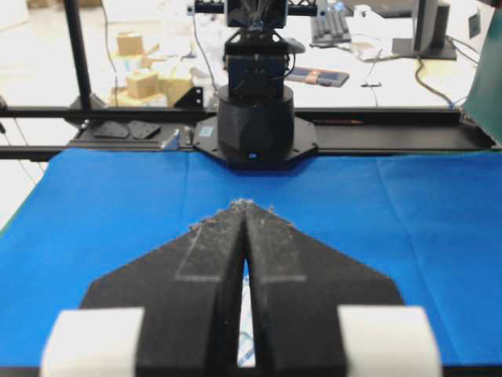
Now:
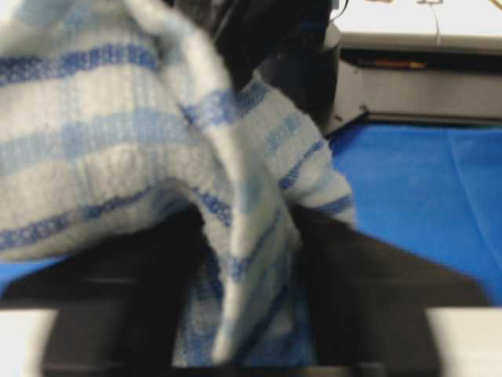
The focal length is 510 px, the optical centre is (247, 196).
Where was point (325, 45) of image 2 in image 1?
[284, 99]
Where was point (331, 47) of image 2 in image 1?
[287, 100]
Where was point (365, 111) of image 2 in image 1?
[316, 146]
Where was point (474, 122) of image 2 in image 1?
[397, 153]
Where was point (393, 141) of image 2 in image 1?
[336, 165]
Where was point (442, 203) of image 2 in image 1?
[371, 200]
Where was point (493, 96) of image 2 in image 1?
[414, 139]
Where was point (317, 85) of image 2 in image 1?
[278, 127]
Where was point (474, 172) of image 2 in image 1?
[395, 182]
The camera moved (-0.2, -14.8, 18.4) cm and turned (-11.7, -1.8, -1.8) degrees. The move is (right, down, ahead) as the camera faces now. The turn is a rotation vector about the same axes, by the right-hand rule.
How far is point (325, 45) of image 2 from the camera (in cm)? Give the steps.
Same point in image 1: (284, 99)
Lens distortion: small
Without the rotation = (284, 99) rotated by (11.7, 1.8, 1.8) degrees = (308, -14)
Shift in y = -14 − 45 = -59 px
Pixels from centre = -14 − 196 = -210 px
Depth = (focal length × move down − pixels from centre × move ahead) / shift = (510 × (-14.8) − (-210) × 18.4) / (-59) = (-7548 − (-3864)) / (-59) = -3684 / (-59) = 62.4 cm
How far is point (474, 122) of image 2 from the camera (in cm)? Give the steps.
Same point in image 1: (397, 153)
Lens distortion: small
Without the rotation = (397, 153) rotated by (11.7, 1.8, 1.8) degrees = (424, 49)
Shift in y = 49 − 122 = -73 px
Pixels from centre = 49 − 196 = -147 px
Depth = (focal length × move down − pixels from centre × move ahead) / shift = (510 × (-14.8) − (-147) × 18.4) / (-73) = (-7548 − (-2704.8)) / (-73) = -4843.2 / (-73) = 66.3 cm
